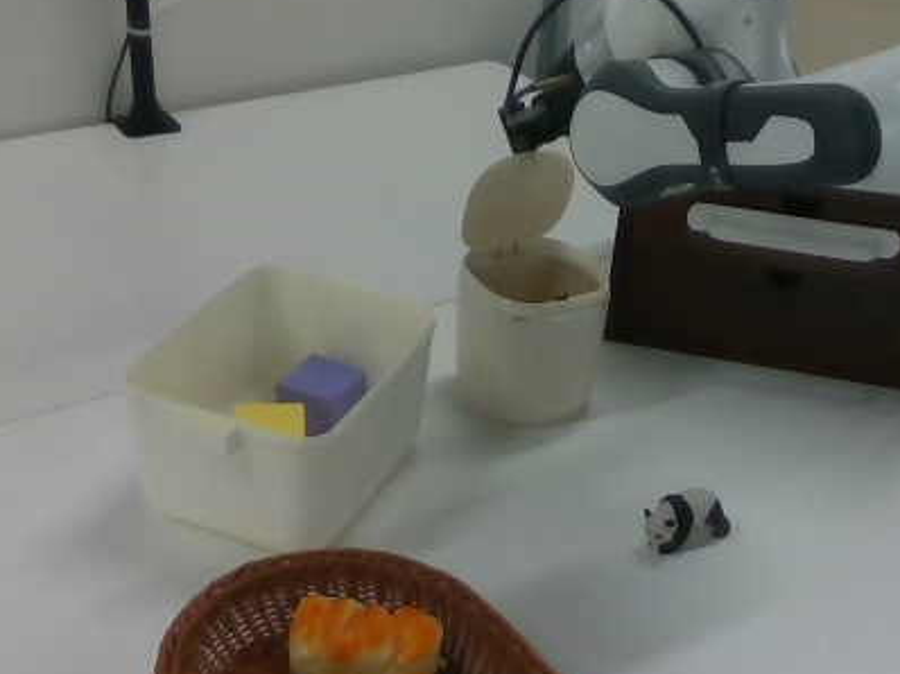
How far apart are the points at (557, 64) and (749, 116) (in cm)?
31.4
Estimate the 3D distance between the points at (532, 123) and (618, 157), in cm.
29.6
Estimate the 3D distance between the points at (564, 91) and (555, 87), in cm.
1.2
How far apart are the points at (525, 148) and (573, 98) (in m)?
0.136
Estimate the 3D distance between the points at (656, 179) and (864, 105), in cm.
16.8
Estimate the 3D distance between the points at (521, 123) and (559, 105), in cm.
4.9
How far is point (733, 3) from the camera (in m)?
0.952
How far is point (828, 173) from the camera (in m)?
0.832
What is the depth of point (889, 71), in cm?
80.8
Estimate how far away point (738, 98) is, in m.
0.862
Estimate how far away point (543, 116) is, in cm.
115.5
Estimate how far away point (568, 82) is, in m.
1.115
